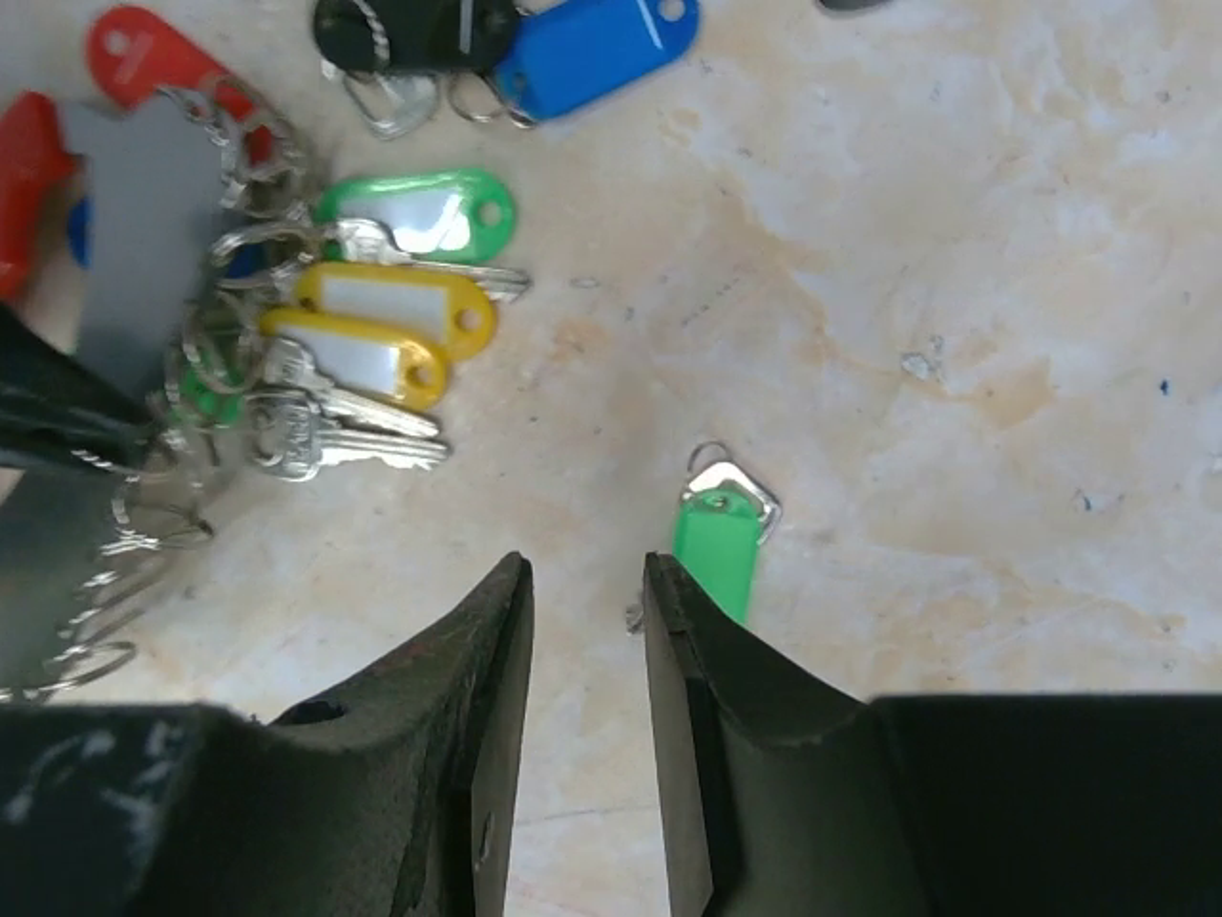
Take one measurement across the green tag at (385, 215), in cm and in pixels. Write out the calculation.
Physical size ≈ 4.9 cm
Edge pixels: (316, 215), (514, 215)
Apparent size = 514 − 316 = 198 px
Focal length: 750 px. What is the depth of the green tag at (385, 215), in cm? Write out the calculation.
Depth = focal length × physical size ÷ apparent size = 750 × 4.9 ÷ 198 = 18.6 cm
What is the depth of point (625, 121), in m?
0.179
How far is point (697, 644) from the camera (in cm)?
8.8
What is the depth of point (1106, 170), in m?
0.180
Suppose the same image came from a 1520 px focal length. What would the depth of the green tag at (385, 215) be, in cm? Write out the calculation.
Depth = focal length × physical size ÷ apparent size = 1520 × 4.9 ÷ 198 = 37.6 cm
